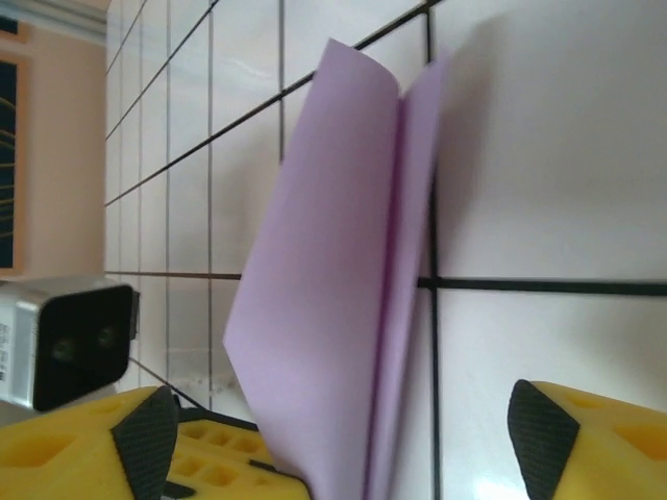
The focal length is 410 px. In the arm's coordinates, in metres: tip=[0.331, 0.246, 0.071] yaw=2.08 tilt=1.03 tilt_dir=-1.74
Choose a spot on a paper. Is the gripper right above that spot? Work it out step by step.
Paper: pixel (316, 294)
Spot straight below the gripper: (486, 374)
Gap right in the picture ≈ -0.036 m
Gap up in the picture ≈ 0.026 m
Picture right, in the arm's axes = (cos(yaw), sin(yaw)) = (cos(2.08), sin(2.08)) = (-0.487, 0.873)
Picture up, in the arm's axes = (-sin(yaw), cos(yaw)) = (-0.873, -0.487)
Move = gap right × picture right + gap up × picture up = -0.036 × (-0.487, 0.873) + 0.026 × (-0.873, -0.487) = (-0.005, -0.044) m
New position = tip + move = (0.331, 0.246) + (-0.005, -0.044) = (0.326, 0.202) m
Length of the move = √((-0.005)² + (-0.044)²) = 0.044 m
Lined up (within 0.02 m)? 0.044 ≥ 0.02, so no
